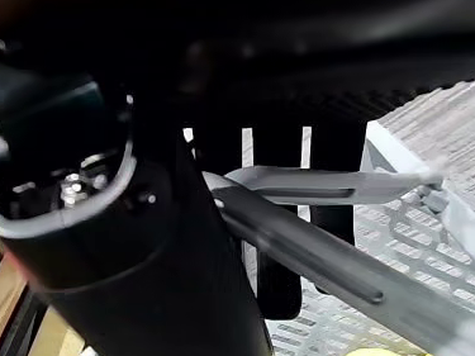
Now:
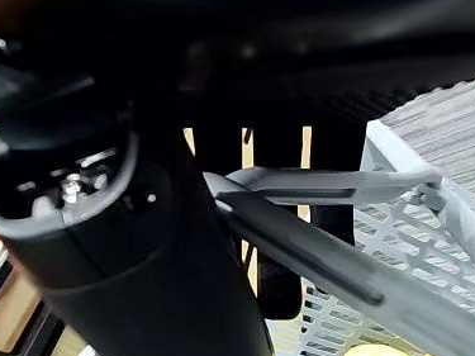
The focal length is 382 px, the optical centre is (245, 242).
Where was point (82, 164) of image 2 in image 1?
on the gripper
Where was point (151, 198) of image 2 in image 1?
on the gripper
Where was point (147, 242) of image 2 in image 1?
on the gripper
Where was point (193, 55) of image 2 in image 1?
on the gripper
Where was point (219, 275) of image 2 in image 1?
on the gripper
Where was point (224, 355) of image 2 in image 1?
on the gripper
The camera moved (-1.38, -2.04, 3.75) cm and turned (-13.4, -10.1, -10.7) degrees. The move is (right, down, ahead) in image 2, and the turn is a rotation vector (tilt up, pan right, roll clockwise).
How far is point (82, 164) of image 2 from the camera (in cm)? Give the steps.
Same point in image 1: it moves with the camera, so can't triangulate
Depth by eye ≈ 5.4 cm
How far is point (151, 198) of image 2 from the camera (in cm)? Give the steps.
Same point in image 1: it moves with the camera, so can't triangulate
Depth by eye ≈ 4.9 cm
